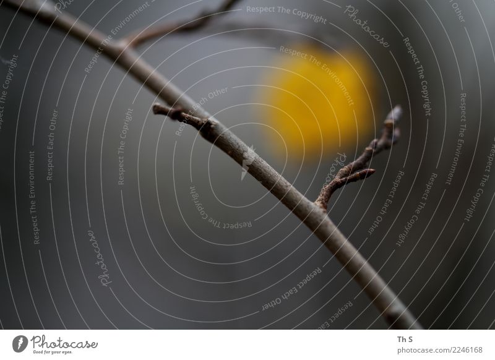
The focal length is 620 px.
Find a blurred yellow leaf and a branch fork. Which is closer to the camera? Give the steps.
Blurred yellow leaf: pixel (318, 102), depth ≈ 27.2 cm
Branch fork: pixel (362, 159), depth ≈ 17.8 cm
Depths: 17.8 < 27.2
Answer: branch fork
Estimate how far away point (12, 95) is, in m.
0.24
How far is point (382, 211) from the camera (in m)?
0.31
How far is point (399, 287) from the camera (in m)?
0.31
